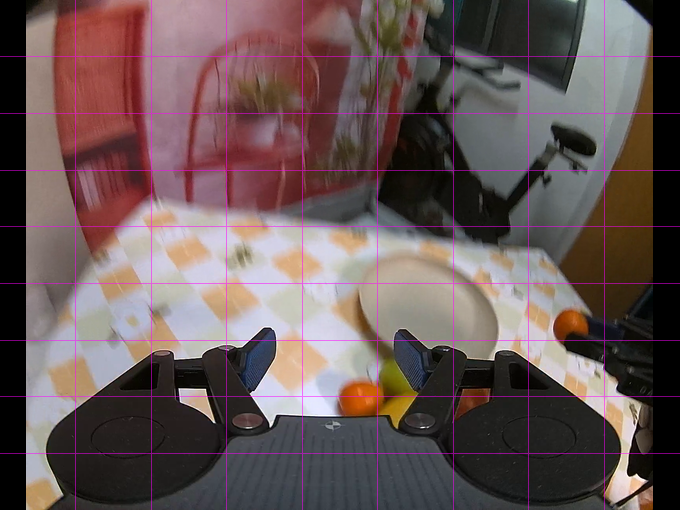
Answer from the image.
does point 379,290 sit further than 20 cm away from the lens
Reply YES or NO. YES
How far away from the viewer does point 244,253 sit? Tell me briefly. Close to 39.8 cm.
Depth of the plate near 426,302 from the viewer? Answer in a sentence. It's roughly 38.1 cm from the lens.
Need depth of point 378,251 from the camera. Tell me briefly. Somewhere near 46.2 cm.
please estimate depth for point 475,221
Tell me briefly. About 120.3 cm from the camera.
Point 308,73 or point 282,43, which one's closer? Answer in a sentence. Pretty sure it's point 282,43.
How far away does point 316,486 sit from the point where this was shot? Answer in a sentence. That's 4.2 cm.
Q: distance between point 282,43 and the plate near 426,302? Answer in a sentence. That's roughly 72.8 cm.
